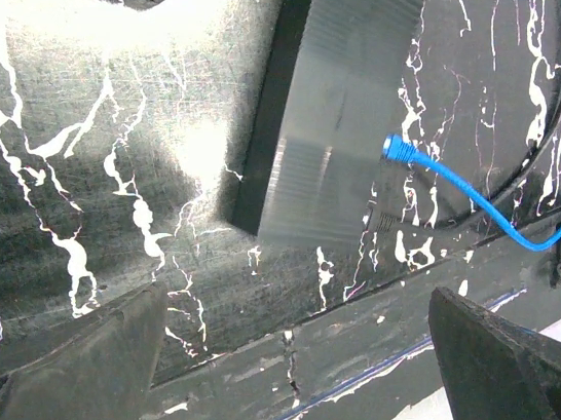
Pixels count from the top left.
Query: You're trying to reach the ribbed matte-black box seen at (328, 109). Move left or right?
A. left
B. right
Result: B.
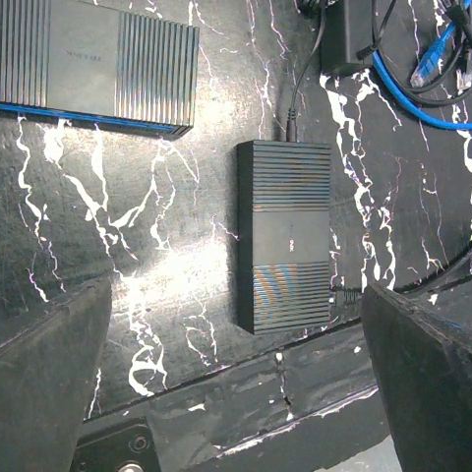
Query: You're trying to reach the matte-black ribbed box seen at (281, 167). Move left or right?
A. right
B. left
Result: A.
